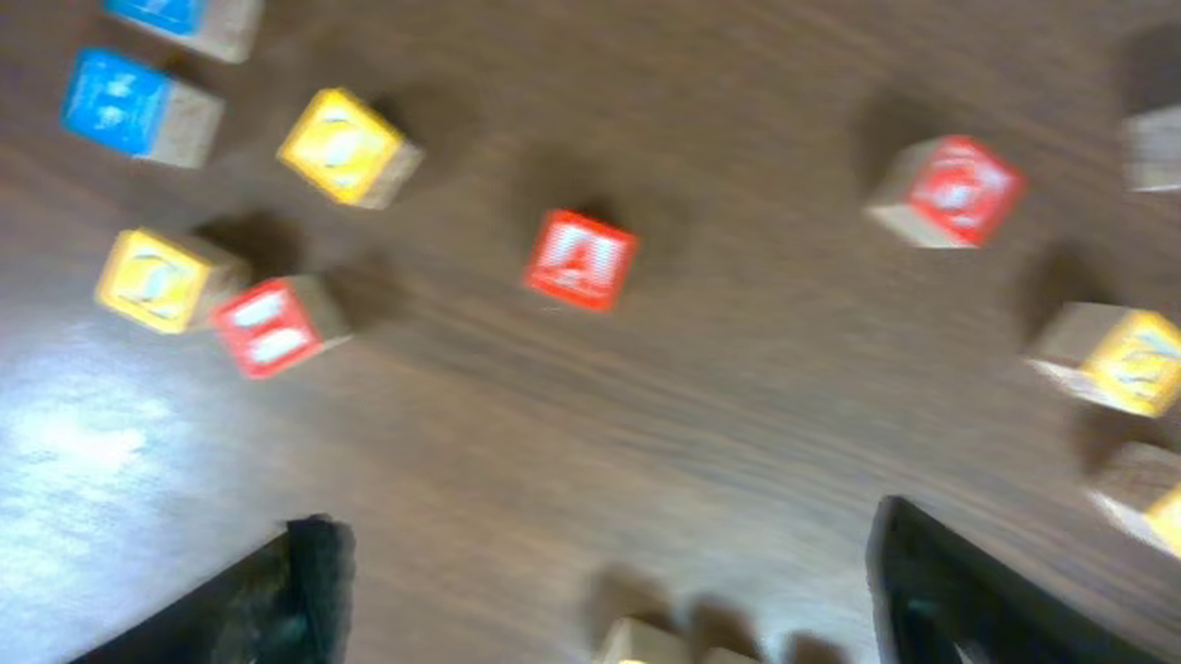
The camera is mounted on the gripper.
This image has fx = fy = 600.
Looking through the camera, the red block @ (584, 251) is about 22.0 centimetres away.
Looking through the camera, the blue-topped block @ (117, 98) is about 21.2 centimetres away.
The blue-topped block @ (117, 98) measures 3.4 centimetres across.
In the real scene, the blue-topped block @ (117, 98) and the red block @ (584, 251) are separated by 17.6 centimetres, point to point.
